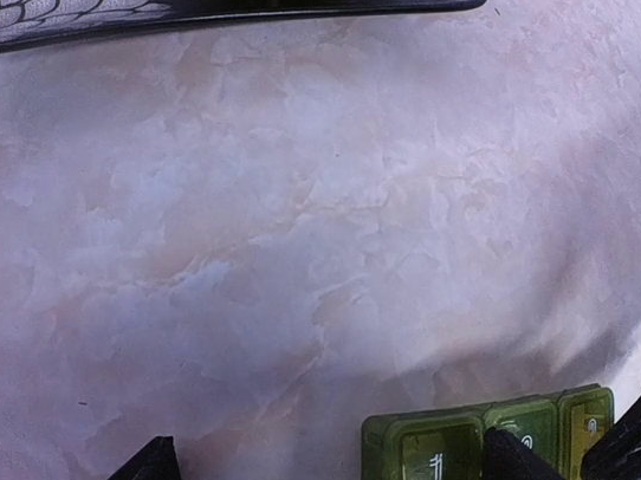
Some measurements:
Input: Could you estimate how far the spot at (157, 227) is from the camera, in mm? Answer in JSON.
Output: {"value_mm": 110}
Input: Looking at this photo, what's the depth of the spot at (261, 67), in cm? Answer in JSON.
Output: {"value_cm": 13}
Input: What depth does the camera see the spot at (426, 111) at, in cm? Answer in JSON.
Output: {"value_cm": 15}
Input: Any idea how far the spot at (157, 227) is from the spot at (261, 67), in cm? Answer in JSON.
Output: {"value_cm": 6}
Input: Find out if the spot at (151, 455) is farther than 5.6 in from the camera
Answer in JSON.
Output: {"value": false}
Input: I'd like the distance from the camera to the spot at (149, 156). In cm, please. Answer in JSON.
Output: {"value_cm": 11}
